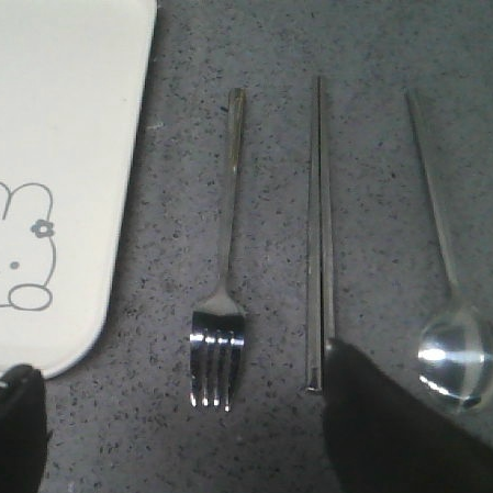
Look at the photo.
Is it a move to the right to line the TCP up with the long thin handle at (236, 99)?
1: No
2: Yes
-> 2
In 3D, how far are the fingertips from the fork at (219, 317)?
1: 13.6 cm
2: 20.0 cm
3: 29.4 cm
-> 1
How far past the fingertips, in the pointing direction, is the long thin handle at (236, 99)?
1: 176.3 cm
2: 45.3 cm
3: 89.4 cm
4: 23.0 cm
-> 4
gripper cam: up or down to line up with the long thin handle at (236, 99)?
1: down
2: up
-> 2
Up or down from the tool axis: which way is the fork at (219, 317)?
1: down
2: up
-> 1
